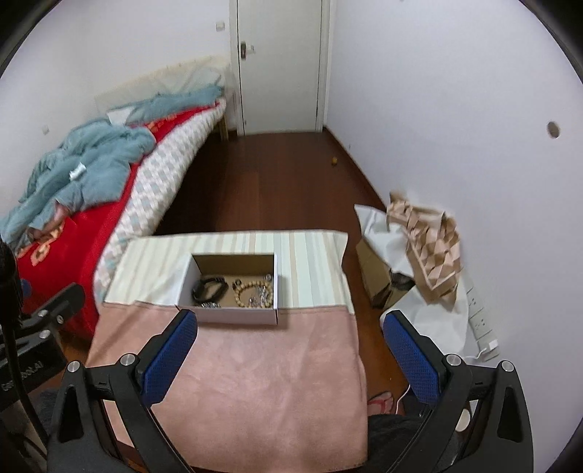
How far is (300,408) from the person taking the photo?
0.999 ft

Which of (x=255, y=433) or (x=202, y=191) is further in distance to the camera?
(x=202, y=191)

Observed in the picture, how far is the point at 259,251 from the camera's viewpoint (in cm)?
53.2

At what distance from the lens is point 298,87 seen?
6.182ft

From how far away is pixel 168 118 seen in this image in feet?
4.383

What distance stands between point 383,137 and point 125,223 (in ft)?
4.386

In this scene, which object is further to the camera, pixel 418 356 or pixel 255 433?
pixel 255 433

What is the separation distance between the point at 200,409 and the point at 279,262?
358 millimetres

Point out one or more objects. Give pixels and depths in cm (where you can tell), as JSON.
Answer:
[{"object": "carton", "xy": [419, 255], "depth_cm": 79.6}, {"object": "band", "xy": [210, 286]}]

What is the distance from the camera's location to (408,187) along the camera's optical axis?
0.983m

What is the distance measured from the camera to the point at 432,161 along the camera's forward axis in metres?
0.763

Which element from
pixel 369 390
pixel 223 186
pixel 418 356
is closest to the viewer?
pixel 418 356

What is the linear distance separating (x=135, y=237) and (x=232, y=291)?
1.254 ft

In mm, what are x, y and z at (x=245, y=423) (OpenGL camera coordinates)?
(-74, -293, -282)

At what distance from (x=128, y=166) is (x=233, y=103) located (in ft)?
5.576

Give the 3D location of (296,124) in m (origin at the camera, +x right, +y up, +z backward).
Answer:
(0.072, 1.353, -2.226)

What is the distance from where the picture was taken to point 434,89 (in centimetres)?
60.5

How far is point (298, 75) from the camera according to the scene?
1.775 metres
